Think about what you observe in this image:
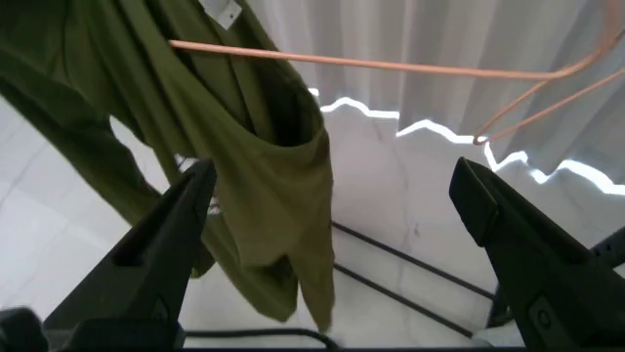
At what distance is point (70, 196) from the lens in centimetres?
150.8

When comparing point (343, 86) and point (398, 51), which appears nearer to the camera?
point (398, 51)

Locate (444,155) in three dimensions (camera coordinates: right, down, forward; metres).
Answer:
(0.573, -0.084, 1.324)

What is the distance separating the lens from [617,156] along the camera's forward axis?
1.05 meters

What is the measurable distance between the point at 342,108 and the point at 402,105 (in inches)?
13.62

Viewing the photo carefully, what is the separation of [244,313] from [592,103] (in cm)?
128.2

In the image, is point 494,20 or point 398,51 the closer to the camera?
point 494,20

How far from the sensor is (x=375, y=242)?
114.9 cm

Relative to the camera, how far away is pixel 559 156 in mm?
1101

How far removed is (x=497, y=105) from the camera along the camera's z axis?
1147 millimetres

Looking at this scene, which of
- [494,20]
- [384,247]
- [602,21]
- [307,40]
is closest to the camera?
[602,21]

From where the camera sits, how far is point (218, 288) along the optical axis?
3.770 feet

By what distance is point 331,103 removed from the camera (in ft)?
5.24

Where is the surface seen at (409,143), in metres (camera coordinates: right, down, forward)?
(0.444, -0.144, 1.391)

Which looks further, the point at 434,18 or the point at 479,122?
the point at 479,122

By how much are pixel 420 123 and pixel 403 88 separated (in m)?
0.22

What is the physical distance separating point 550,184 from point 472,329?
0.64m

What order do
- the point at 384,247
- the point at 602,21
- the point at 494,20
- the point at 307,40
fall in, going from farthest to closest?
the point at 307,40
the point at 384,247
the point at 494,20
the point at 602,21

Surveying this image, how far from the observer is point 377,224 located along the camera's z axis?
3.930ft

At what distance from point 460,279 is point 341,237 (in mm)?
425

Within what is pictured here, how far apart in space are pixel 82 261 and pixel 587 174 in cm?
199.6

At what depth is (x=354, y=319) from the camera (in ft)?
3.36

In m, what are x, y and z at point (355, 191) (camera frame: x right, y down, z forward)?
(0.192, 0.062, 1.297)
